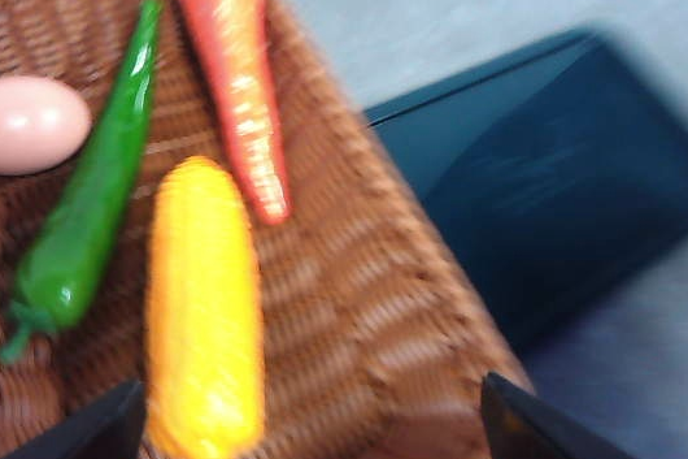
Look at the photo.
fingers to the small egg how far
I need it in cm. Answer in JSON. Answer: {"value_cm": 21}
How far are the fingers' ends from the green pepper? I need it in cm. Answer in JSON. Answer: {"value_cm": 17}
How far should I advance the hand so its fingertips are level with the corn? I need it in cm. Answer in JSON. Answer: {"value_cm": 10}
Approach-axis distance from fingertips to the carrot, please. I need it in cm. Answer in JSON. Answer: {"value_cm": 20}
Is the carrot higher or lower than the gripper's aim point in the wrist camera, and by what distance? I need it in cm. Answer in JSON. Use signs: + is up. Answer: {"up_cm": 5}
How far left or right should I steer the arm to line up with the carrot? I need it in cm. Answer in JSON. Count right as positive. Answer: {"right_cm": -4}
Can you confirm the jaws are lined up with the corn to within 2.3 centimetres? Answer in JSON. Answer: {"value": false}
